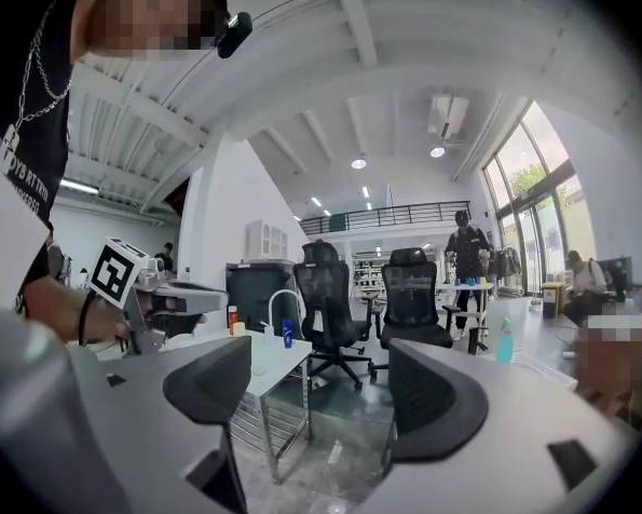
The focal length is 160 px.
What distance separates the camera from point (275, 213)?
141.12 inches

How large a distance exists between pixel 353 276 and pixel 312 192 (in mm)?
4214

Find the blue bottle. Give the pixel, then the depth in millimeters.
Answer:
(287,333), 895 millimeters

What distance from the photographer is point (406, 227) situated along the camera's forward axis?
5.913 metres

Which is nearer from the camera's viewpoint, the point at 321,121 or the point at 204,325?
the point at 204,325

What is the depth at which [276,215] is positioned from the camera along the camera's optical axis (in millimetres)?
3625

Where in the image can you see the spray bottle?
(504, 341)

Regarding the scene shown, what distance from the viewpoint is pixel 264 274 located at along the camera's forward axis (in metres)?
1.293

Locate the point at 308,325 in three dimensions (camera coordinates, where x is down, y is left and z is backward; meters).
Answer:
(0.555, 0.102, -1.250)

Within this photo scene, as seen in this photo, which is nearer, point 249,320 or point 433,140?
point 249,320

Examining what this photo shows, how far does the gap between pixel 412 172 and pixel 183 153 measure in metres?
7.570

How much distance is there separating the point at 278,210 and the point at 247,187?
3.453ft

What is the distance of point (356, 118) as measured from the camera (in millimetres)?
4439

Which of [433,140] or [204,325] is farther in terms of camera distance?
[433,140]

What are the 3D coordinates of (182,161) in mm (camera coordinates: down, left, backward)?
(-1249, 1768, -1529)

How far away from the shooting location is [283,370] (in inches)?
25.89

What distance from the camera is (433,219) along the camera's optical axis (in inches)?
225.64

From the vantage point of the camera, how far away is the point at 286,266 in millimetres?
1393

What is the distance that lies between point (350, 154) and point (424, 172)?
328.3 centimetres
